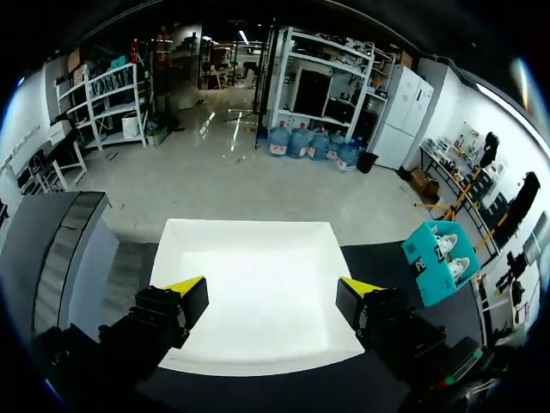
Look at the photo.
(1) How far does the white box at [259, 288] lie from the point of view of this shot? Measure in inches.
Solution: It's roughly 16.5 inches from the lens.
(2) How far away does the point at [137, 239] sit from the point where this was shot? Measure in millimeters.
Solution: It's about 1235 millimeters away.
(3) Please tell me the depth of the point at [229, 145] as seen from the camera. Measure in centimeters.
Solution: 241.7 centimeters.
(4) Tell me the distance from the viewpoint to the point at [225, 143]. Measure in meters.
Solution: About 2.454 meters from the camera.
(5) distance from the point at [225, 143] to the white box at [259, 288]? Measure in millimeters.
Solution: Straight line: 2442 millimeters.
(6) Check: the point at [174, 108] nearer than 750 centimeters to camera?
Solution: Yep.
